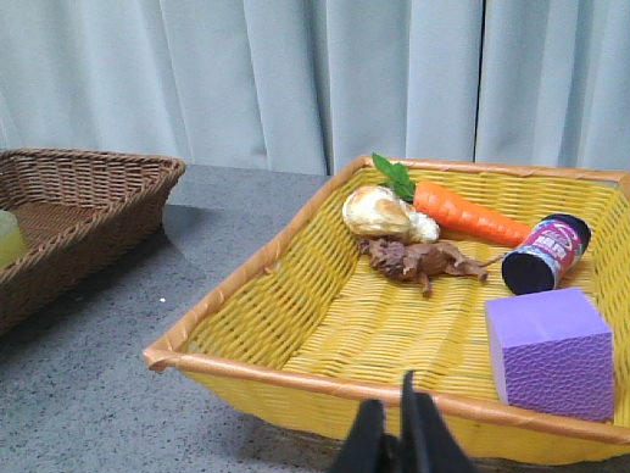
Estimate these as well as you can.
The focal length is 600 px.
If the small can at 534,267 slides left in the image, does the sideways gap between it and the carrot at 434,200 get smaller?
yes

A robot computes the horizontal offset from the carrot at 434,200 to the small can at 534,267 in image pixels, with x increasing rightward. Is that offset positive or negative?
positive

